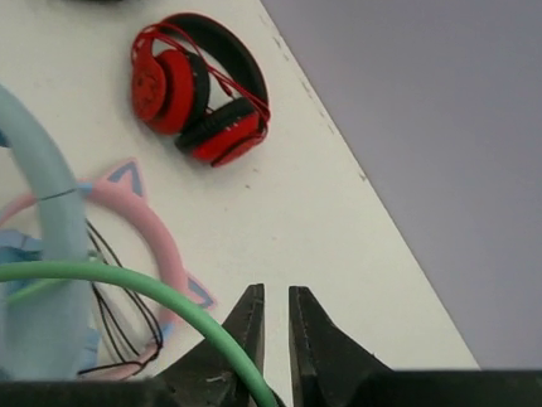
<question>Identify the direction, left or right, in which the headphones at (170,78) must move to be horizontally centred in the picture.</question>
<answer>Right</answer>
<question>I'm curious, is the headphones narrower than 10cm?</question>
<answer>No</answer>
